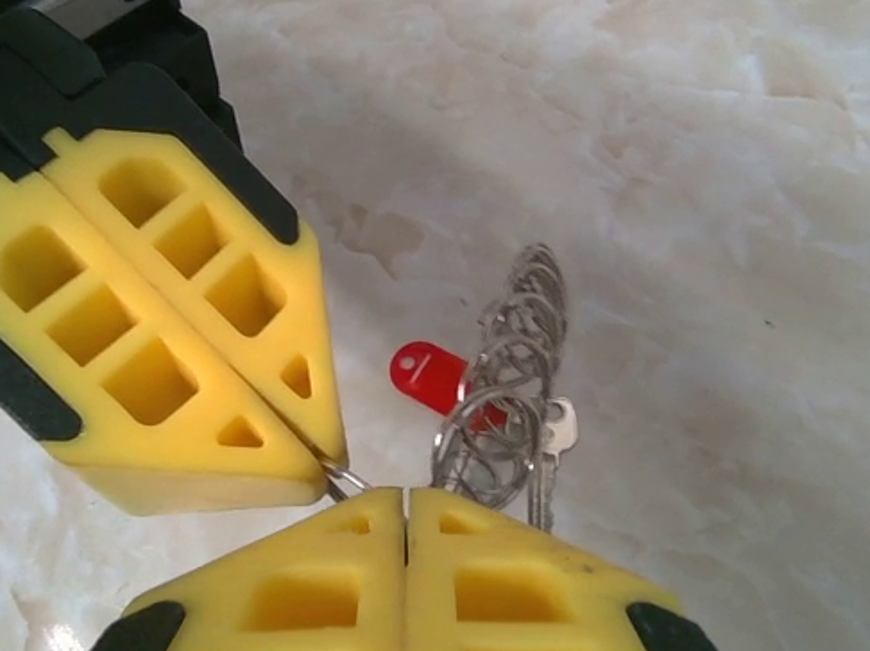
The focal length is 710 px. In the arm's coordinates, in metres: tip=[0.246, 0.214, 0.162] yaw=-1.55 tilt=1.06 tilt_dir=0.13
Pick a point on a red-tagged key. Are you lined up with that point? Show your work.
Red-tagged key: pixel (426, 372)
Where the gripper would land if it went straight down: (496, 646)
Error right in the image: about -0.019 m
Error up in the image: about 0.092 m
Image right, in the arm's axes = (cos(yaw), sin(yaw)) = (cos(-1.55), sin(-1.55)) = (0.021, -1.000)
Image up, in the arm's axes = (-sin(yaw), cos(yaw)) = (1.000, 0.021)
Move = error right * image right + error up * image up = -0.019 * (0.021, -1.000) + 0.092 * (1.000, 0.021) = (0.092, 0.021) m
New position = tip + move = (0.246, 0.214) + (0.092, 0.021) = (0.338, 0.235) m
Distance to move = sqrt(0.092^2 + 0.021^2) = 0.094 m
Lined up (within 0.02 m)? 0.094 >= 0.02, so no
